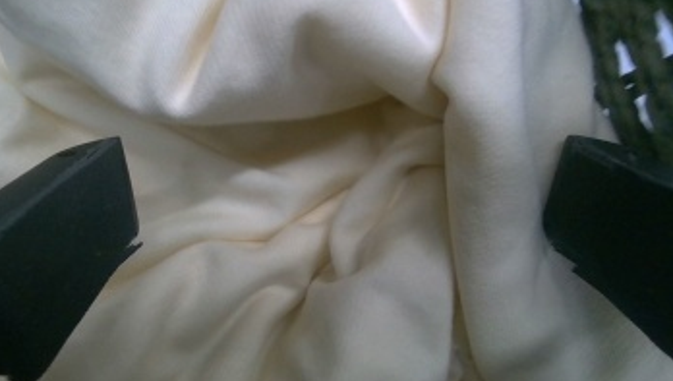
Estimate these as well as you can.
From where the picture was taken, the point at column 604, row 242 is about 72 millimeters away.
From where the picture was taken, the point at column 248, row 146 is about 107 millimeters away.
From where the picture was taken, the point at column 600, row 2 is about 88 millimeters away.
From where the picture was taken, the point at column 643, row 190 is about 65 millimeters away.
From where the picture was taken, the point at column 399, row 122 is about 106 millimeters away.
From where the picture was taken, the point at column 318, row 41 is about 73 millimeters away.
